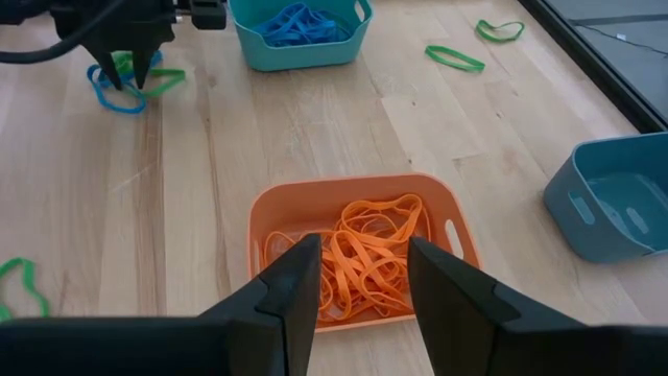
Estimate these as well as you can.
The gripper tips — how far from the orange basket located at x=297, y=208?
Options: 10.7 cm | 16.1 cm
16.1 cm
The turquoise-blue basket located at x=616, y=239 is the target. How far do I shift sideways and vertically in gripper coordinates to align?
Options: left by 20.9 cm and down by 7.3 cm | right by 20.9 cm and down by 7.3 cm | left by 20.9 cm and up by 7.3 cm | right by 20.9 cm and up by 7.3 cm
right by 20.9 cm and down by 7.3 cm
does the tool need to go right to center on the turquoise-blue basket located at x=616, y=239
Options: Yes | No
Yes
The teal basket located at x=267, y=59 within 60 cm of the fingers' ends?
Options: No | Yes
Yes
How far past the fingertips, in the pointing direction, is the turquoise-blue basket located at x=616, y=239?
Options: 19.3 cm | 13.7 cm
13.7 cm
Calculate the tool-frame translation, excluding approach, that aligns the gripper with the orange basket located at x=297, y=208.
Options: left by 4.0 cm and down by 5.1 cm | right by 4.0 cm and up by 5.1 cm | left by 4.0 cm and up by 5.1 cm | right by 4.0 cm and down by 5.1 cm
left by 4.0 cm and down by 5.1 cm
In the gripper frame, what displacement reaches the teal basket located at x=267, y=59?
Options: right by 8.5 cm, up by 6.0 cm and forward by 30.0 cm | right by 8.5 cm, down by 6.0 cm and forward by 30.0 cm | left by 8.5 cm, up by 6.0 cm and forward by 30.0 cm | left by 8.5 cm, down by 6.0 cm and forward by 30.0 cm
left by 8.5 cm, up by 6.0 cm and forward by 30.0 cm
